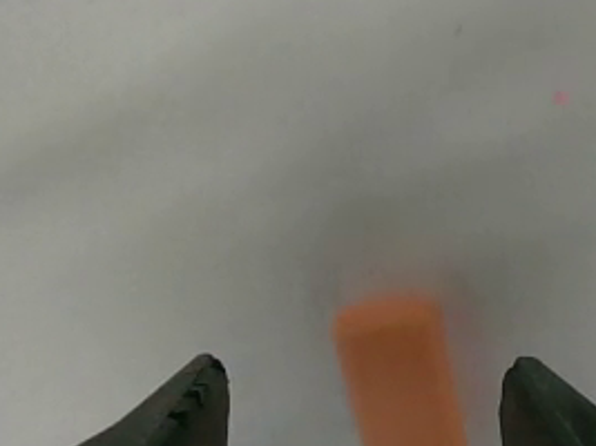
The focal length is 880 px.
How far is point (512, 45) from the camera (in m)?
0.175
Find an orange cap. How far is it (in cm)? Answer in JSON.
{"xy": [391, 340], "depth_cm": 19.9}
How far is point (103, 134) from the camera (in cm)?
20.5
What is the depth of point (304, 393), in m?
0.213
